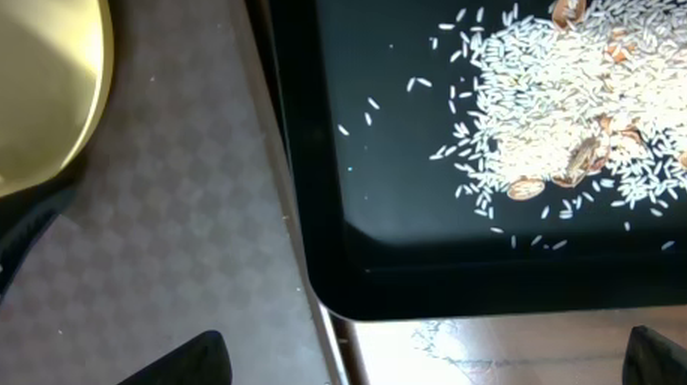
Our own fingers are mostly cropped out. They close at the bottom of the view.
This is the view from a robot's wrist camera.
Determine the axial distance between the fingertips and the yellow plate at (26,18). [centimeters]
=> 18 cm
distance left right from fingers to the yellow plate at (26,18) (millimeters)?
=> Left: 196 mm
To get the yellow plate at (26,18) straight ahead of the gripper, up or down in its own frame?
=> Up
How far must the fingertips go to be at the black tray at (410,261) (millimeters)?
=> 161 mm
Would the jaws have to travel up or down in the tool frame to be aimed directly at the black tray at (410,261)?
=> Down
